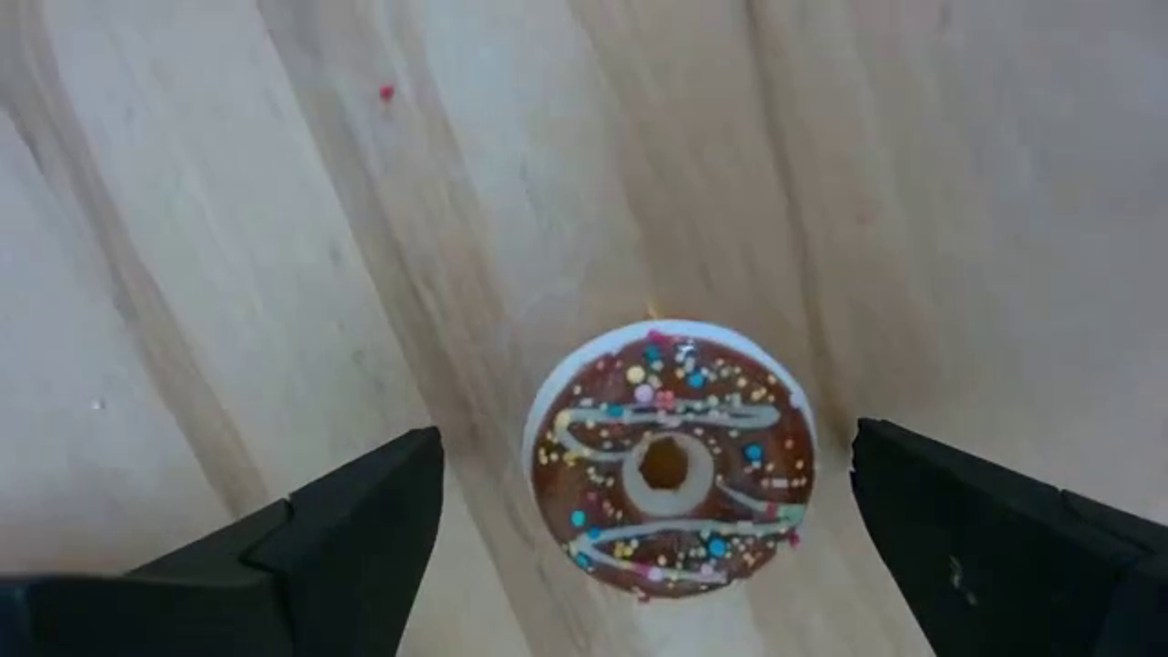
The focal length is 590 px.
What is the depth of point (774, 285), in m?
0.099
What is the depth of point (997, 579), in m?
0.072
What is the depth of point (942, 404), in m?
0.105
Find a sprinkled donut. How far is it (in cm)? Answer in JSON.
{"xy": [670, 429], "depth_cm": 9.0}
